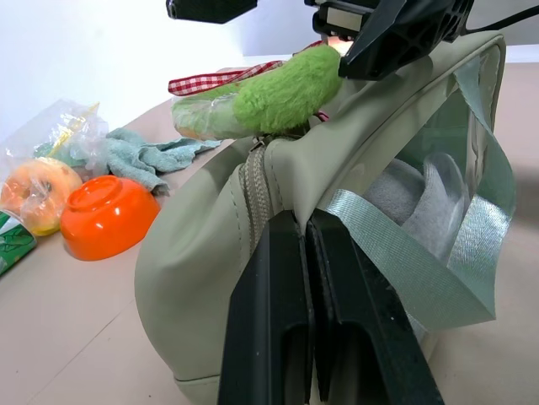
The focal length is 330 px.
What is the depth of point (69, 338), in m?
0.265
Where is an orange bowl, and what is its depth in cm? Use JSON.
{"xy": [109, 214], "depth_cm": 33.3}
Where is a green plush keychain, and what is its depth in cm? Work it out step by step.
Position in the image: (274, 101)
Endpoints: (252, 78), (274, 133)
Apparent size = sqrt((274 - 252)^2 + (133 - 78)^2) = 59 px
Physical size: about 2.2 cm
Depth = focal length * physical size / apparent size = 330 * 2.2 / 59 = 12.3 cm
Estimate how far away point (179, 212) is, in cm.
12.5
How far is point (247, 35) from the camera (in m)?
0.860
